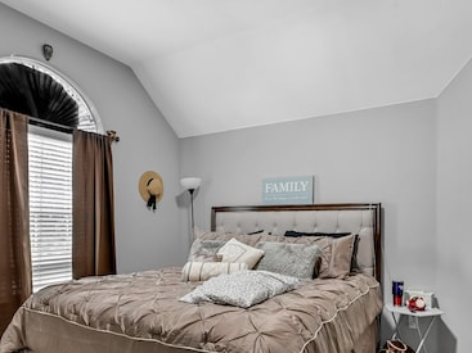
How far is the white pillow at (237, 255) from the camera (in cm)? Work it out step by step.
Opposite edges: (221, 247), (258, 262)
True size: about 32.8 cm
Size in pixels = sqrt((258 - 221)^2 + (262 - 247)^2) = 40 px
Focal length: about 350 px
Depth = focal length * true size / size in pixels = 350 * 32.8 / 40 = 287.0 cm
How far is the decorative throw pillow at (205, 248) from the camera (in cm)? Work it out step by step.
Opposite edges: (188, 259), (224, 240)
True size: about 37.0 cm
Size in pixels = sqrt((224 - 188)^2 + (259 - 240)^2) = 41 px
Depth = focal length * true size / size in pixels = 350 * 37.0 / 41 = 315.9 cm
